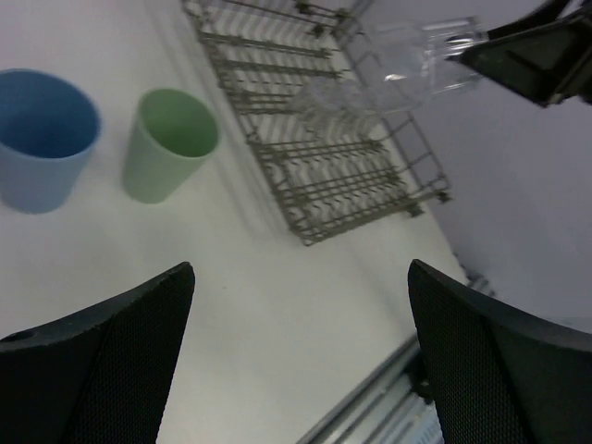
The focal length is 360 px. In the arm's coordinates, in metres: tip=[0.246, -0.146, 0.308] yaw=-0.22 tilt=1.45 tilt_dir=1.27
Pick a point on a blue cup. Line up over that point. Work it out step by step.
Blue cup: pixel (50, 122)
Where the gripper would land: (130, 369)
Offset right in the image: about -0.136 m
Offset up in the image: about 0.195 m
Image right, in the arm's axes = (cos(yaw), sin(yaw)) = (cos(-0.22), sin(-0.22)) = (0.976, -0.218)
Image up, in the arm's axes = (-sin(yaw), cos(yaw)) = (0.218, 0.976)
Move = offset right * image right + offset up * image up = -0.136 * (0.976, -0.218) + 0.195 * (0.218, 0.976) = (-0.090, 0.220) m
Goal = tip + move = (0.246, -0.146) + (-0.090, 0.220) = (0.156, 0.074) m
Length of the move = sqrt((-0.090)^2 + 0.220^2) = 0.238 m
Lined up before the move (within 0.02 m)? 0.238 >= 0.02, so no
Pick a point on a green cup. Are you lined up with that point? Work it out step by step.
Green cup: pixel (176, 134)
Where the gripper would land: (130, 369)
Offset right in the image: about -0.022 m (as if seen from straight overhead; perspective puts the point's pixel right of the landing spot)
Offset up in the image: about 0.246 m
Image right, in the arm's axes = (cos(yaw), sin(yaw)) = (cos(-0.22), sin(-0.22)) = (0.976, -0.218)
Image up, in the arm's axes = (-sin(yaw), cos(yaw)) = (0.218, 0.976)
Move = offset right * image right + offset up * image up = -0.022 * (0.976, -0.218) + 0.246 * (0.218, 0.976) = (0.032, 0.245) m
Goal = tip + move = (0.246, -0.146) + (0.032, 0.245) = (0.278, 0.099) m
Length of the move = sqrt(0.032^2 + 0.245^2) = 0.247 m
Lined up (within 0.02 m)? 0.247 >= 0.02, so no
